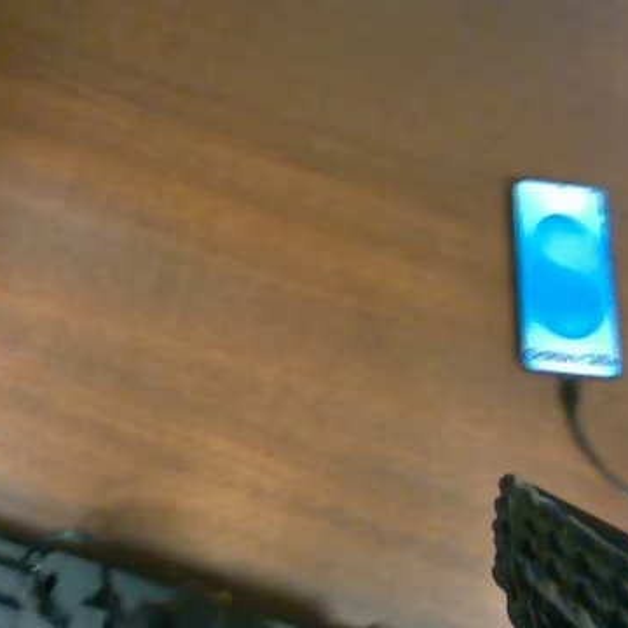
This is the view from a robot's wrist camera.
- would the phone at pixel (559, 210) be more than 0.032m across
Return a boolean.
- True
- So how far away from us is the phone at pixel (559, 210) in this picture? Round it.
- 45cm
